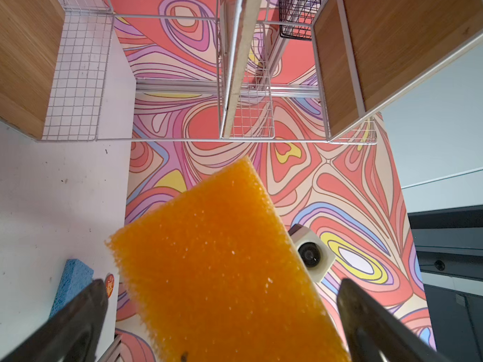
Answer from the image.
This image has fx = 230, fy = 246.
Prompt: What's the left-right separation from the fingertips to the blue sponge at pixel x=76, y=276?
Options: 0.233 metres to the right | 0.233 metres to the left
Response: 0.233 metres to the left

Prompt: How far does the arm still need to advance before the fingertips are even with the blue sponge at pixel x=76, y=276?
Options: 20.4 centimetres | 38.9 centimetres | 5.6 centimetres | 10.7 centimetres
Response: 20.4 centimetres

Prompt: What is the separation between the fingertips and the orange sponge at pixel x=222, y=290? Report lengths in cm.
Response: 1.1 centimetres

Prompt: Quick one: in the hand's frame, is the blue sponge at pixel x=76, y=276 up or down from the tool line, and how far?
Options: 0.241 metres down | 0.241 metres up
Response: 0.241 metres down

